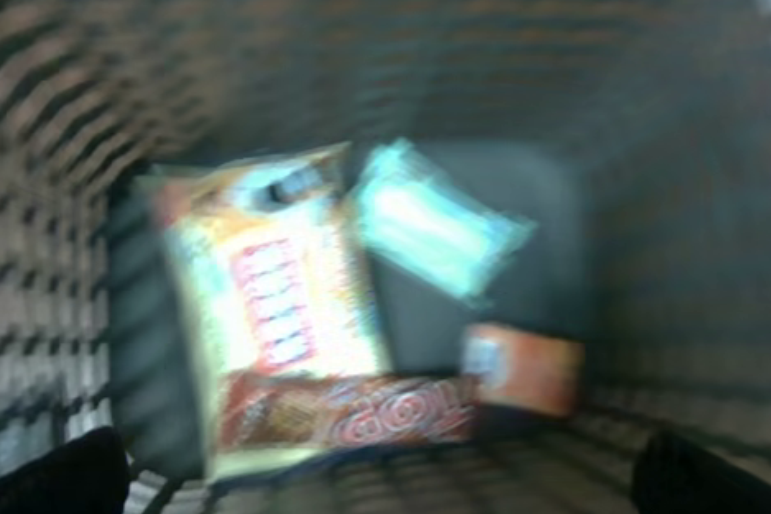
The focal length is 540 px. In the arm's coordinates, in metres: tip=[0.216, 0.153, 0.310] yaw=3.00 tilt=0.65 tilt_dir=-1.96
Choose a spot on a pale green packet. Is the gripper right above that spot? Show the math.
Pale green packet: at (431, 229)
Where the gripper would land: (303, 389)
Offset right in the picture ≈ 0.091 m
Offset up in the picture ≈ 0.115 m
Picture right, in the arm's axes = (cos(yaw), sin(yaw)) = (cos(3.00), sin(3.00)) = (-0.990, 0.141)
Picture up, in the arm's axes = (-sin(yaw), cos(yaw)) = (-0.141, -0.990)
Move = offset right × picture right + offset up × picture up = 0.091 × (-0.990, 0.141) + 0.115 × (-0.141, -0.990) = (-0.106, -0.101) m
Goal = tip + move = (0.216, 0.153) + (-0.106, -0.101) = (0.110, 0.052) m
Distance to move = √((-0.106)² + (-0.101)²) = 0.146 m
Lined up (within 0.02 m)? 0.146 ≥ 0.02, so no
